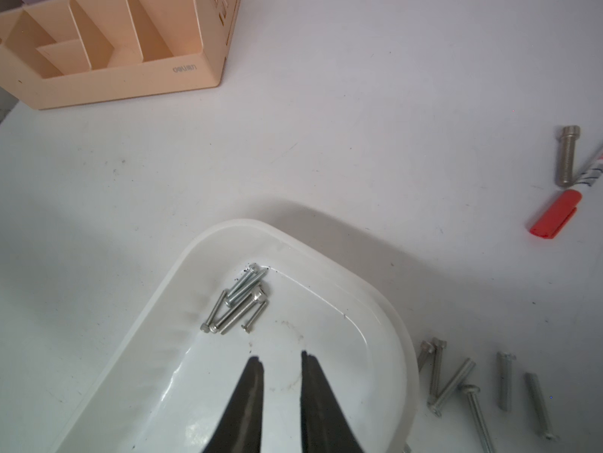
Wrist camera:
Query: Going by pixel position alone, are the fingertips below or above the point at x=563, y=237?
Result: In the photo, the fingertips are below the point at x=563, y=237.
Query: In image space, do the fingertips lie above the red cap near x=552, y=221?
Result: No.
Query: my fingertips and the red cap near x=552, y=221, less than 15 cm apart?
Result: No.
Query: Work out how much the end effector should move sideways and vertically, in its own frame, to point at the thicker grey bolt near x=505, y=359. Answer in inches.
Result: It's 6.0 in right and 2.5 in down.
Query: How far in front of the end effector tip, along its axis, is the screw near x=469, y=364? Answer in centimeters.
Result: Roughly 5.4 cm ahead of the tips.
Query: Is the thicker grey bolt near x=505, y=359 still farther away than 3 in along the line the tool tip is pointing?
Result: No.
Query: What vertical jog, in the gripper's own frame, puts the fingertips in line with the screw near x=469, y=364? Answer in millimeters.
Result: It's 68 mm down.
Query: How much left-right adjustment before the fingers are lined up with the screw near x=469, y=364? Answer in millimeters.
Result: Should be 132 mm right.
